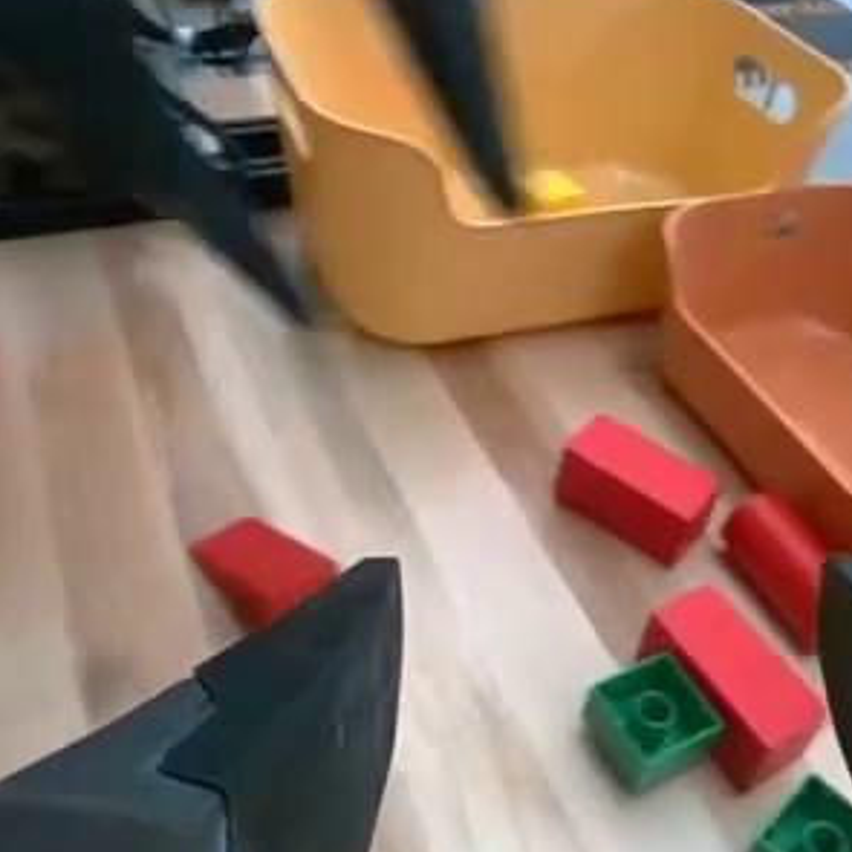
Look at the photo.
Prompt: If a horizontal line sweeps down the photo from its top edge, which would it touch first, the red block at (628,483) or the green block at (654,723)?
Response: the red block

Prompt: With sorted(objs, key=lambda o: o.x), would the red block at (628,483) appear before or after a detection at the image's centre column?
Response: after

